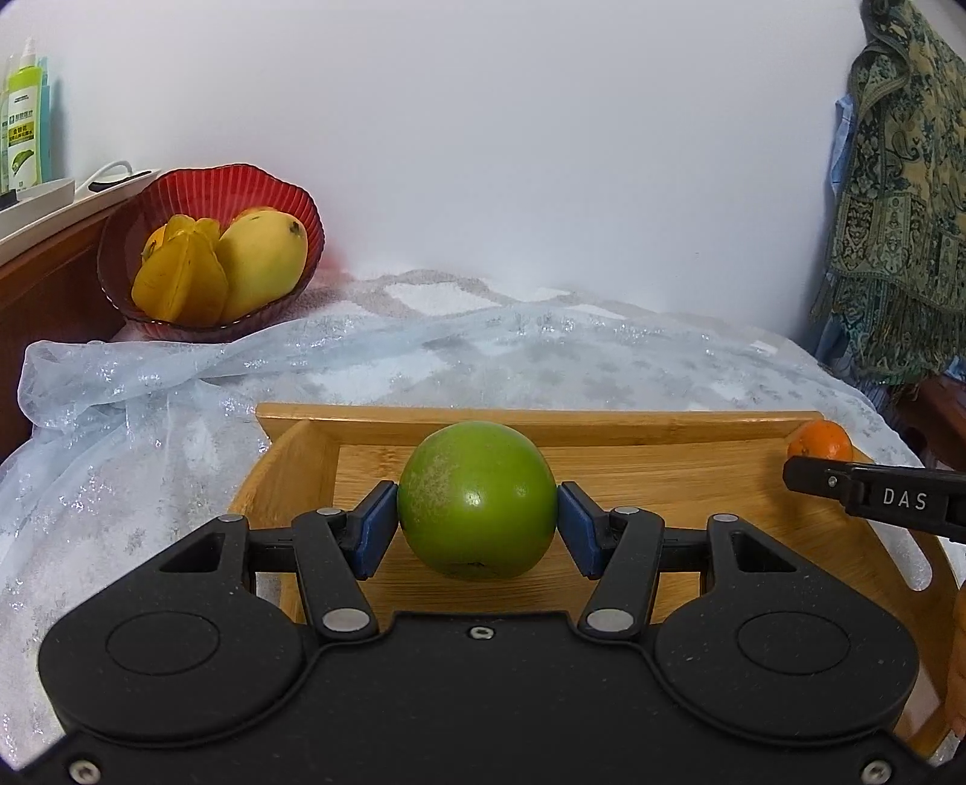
how far away is the starfruit from the camera in this shot
I need it in mm. Roughly is fine. Answer: 264 mm
I want the one farther from the camera, the red bowl or the green fruit. Answer: the red bowl
Quick one: is the green fruit under 24 mm wide? (yes/no) Answer: no
How much distance separates the camera from the wooden tray in mm? Roughly is fine. Answer: 240 mm
How far back from the lens is the mango in mm? Roughly is fine. Answer: 305 mm
